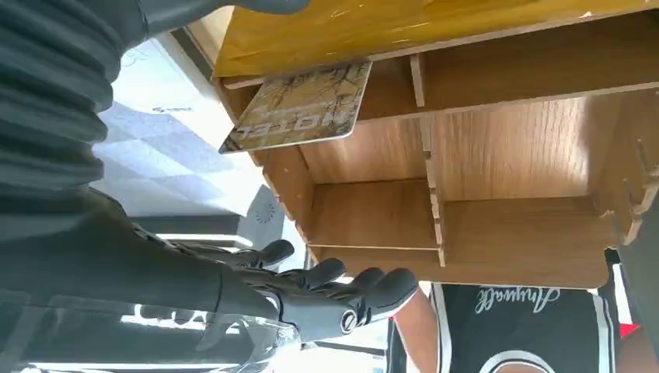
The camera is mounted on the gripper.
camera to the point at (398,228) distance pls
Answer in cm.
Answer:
23.9 centimetres
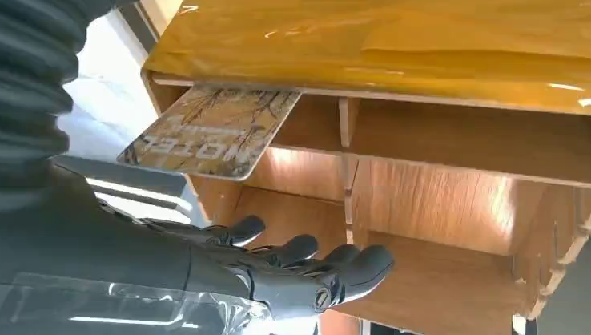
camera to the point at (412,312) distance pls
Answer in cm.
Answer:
22.6 centimetres
